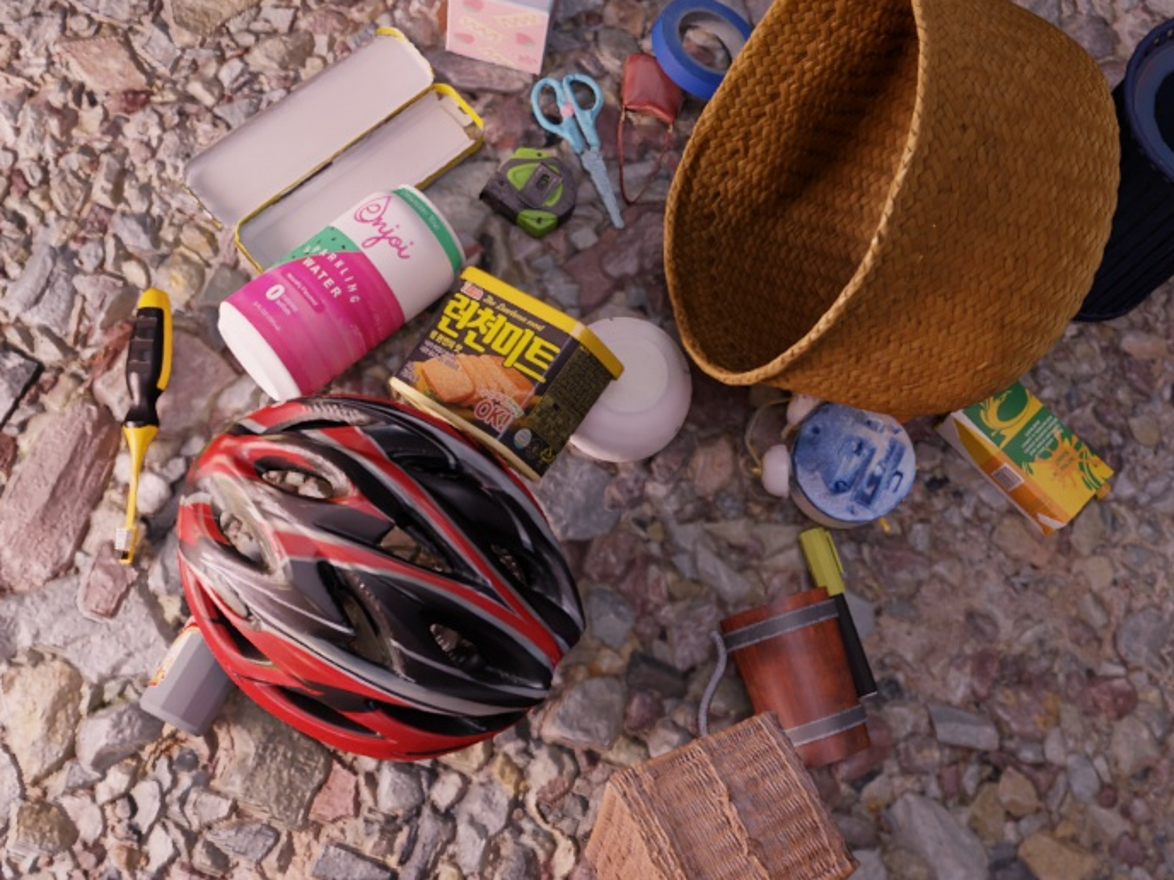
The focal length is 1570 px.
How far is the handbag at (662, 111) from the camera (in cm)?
121.7
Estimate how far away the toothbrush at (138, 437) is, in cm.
109.4
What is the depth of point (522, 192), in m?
1.164
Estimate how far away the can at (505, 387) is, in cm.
108.6
